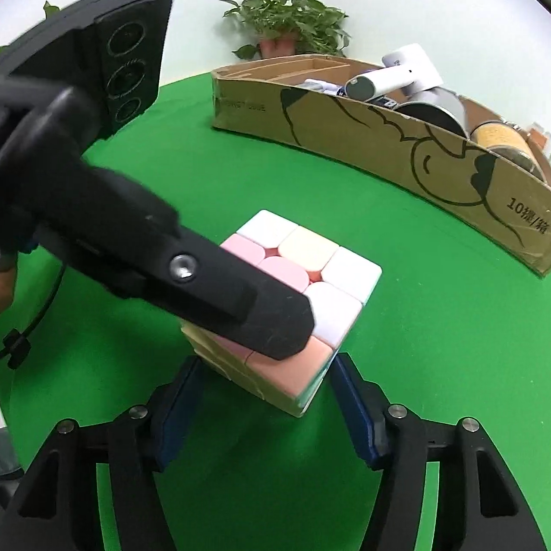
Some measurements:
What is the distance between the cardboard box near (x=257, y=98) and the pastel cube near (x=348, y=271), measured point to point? 24 cm
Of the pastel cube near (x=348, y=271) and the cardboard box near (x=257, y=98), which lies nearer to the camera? the pastel cube
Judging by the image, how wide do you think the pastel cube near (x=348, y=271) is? 2 cm
